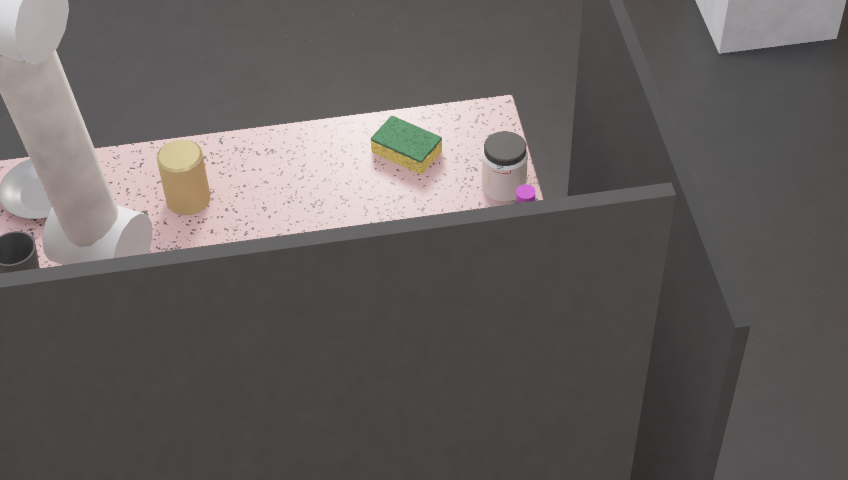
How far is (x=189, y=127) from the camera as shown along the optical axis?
140.41 inches

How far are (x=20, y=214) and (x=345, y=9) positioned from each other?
1619mm

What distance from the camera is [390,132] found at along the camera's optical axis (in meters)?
2.484

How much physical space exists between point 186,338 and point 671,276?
2.559 feet

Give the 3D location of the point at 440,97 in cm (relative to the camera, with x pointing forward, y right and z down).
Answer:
(361.8, 4.1, -35.3)

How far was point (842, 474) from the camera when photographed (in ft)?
9.475

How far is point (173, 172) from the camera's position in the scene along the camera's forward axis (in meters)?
2.335

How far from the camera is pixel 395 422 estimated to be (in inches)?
74.51

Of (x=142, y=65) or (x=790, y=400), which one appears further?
(x=142, y=65)

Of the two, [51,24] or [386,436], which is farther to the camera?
[386,436]

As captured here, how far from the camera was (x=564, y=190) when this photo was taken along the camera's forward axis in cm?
340.4

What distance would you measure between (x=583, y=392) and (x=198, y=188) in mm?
793

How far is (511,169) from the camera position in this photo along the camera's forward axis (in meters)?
2.359

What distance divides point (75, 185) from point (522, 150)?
0.738 meters

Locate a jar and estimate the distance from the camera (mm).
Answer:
[504, 165], 2354 mm

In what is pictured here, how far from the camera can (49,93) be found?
1.845m

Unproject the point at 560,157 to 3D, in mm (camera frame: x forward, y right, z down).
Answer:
(3474, 324, -196)

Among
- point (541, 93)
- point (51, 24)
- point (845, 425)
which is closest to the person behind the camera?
point (51, 24)

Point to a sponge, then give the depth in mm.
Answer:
(406, 144), 2465 mm
